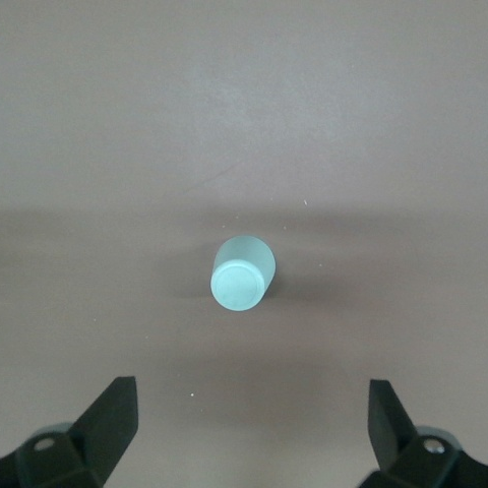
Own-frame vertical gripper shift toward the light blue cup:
Up
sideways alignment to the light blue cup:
Left 2.5 cm
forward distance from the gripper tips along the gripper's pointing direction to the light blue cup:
24.3 cm
